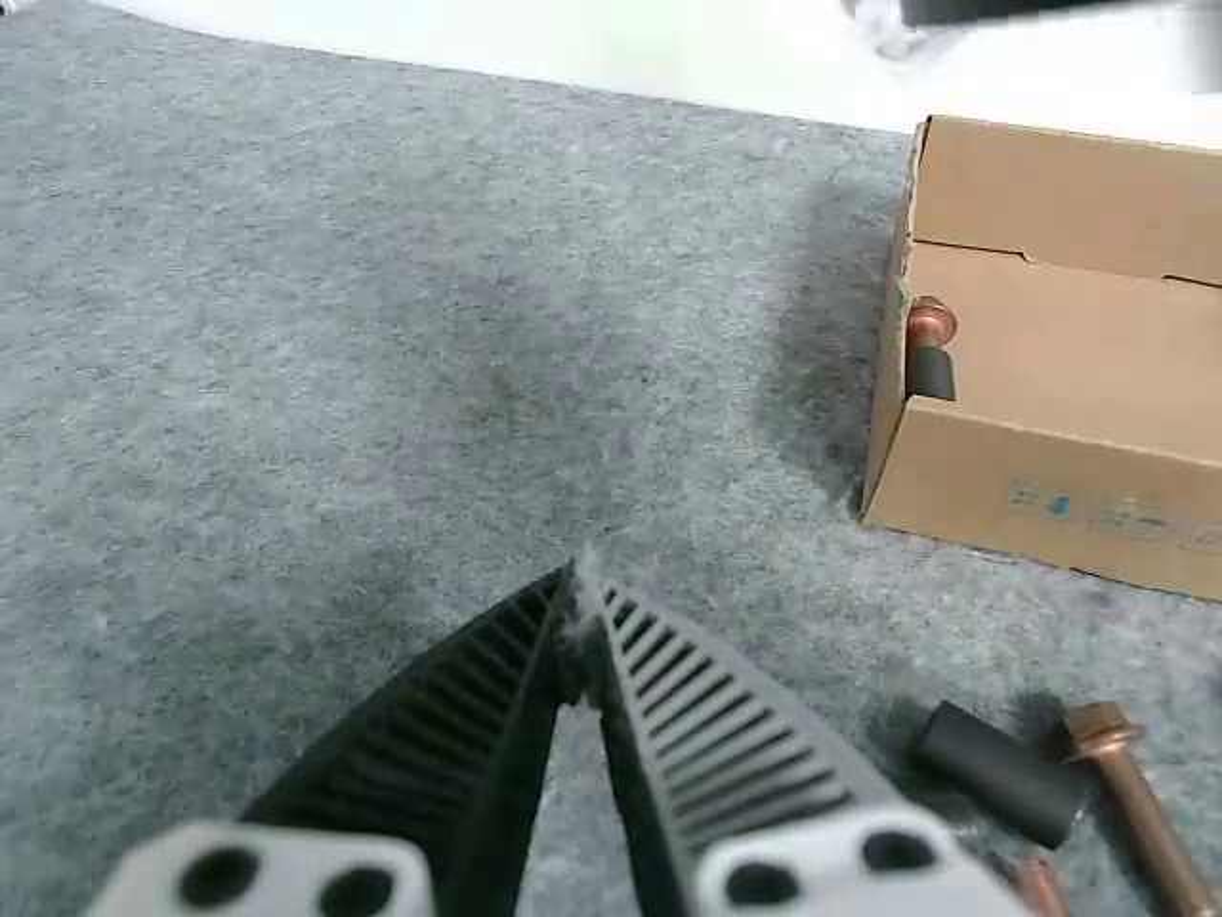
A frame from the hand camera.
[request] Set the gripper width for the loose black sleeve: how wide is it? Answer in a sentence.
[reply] A grasp on the loose black sleeve requires a jaw opening of about 17 millimetres.
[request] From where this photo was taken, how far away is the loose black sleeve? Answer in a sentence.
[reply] The range from the camera to the loose black sleeve is 186 millimetres.
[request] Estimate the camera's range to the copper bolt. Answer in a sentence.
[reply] The range from the camera to the copper bolt is 187 millimetres.
